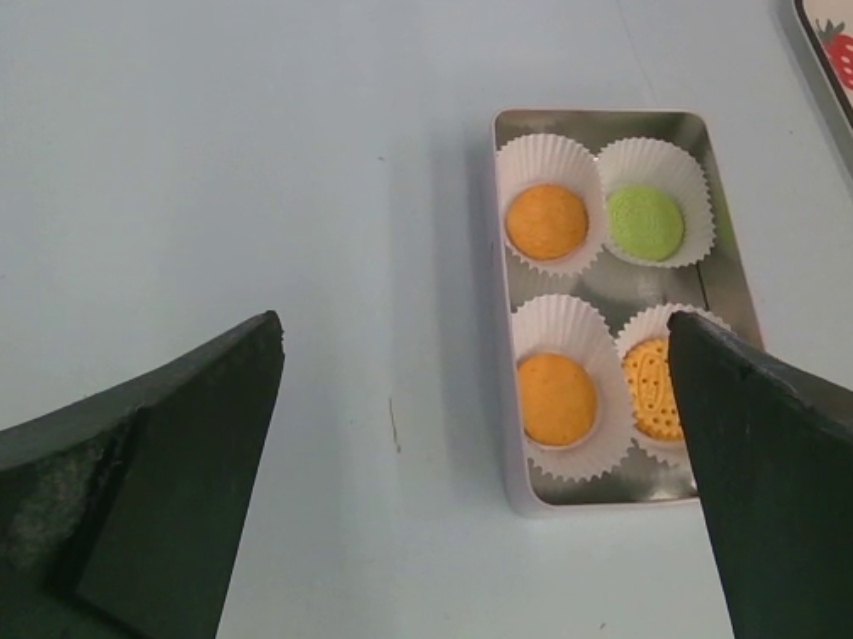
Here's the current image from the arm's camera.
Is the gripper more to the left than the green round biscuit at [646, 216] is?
Yes.

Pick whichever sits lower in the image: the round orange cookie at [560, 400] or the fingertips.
The round orange cookie at [560, 400].

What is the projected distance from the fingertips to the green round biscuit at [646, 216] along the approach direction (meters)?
Approx. 0.160 meters.

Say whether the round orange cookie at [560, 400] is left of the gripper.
No.

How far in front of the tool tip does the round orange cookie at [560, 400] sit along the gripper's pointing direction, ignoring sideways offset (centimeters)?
Approx. 6.3 centimeters.

